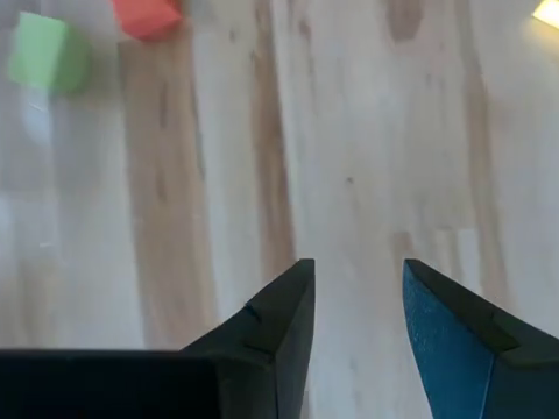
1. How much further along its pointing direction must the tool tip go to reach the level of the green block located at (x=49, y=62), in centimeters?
10.7
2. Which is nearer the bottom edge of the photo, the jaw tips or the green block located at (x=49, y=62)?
the jaw tips
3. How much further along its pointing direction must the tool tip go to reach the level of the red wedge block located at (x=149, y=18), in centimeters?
11.4
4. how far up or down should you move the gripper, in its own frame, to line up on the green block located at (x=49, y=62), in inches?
up: 2.5
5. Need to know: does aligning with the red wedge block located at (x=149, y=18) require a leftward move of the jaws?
yes
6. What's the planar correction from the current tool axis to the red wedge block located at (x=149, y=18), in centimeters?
left: 10.1, up: 8.4
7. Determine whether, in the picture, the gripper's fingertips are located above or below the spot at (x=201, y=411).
above
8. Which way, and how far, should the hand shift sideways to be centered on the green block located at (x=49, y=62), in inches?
left: 6.0
